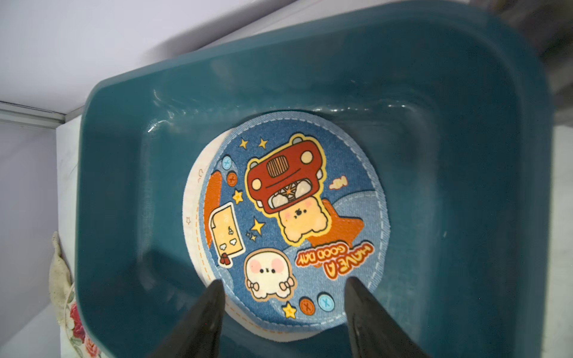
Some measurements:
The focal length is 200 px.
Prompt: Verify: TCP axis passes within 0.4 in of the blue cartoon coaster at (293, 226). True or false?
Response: False.

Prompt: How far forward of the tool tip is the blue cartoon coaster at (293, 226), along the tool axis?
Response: 69 mm.

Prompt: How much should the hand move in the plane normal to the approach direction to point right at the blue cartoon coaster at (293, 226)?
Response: 8 mm to the right, 22 mm down.

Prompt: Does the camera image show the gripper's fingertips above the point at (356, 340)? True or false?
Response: True.

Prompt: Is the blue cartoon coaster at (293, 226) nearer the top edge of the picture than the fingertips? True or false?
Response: True.

